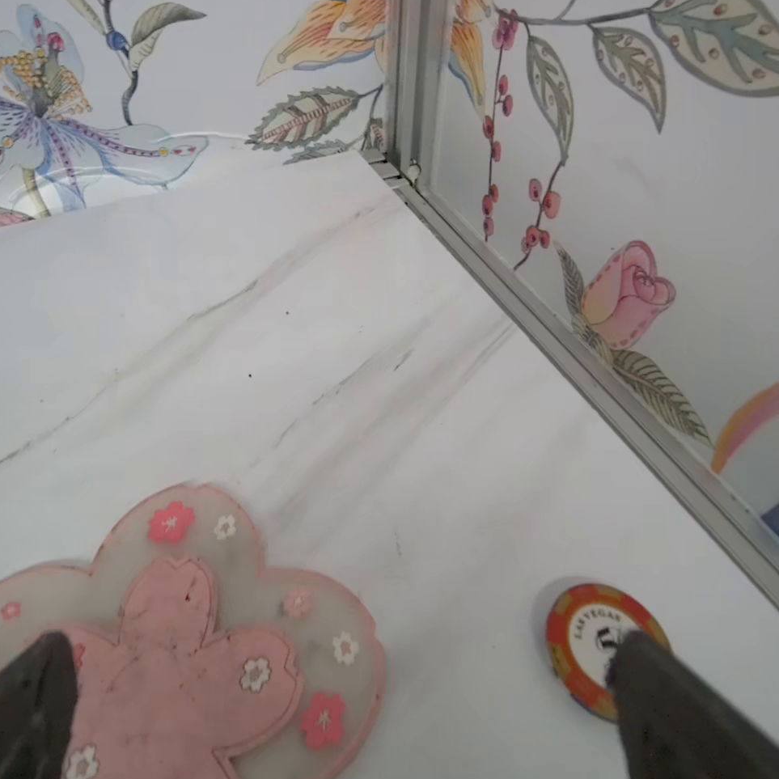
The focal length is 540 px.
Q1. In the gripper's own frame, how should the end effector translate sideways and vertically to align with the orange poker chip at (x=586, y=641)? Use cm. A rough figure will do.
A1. 9 cm to the right, 8 cm down

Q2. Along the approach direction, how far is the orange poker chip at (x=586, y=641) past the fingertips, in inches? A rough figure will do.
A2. 2 in

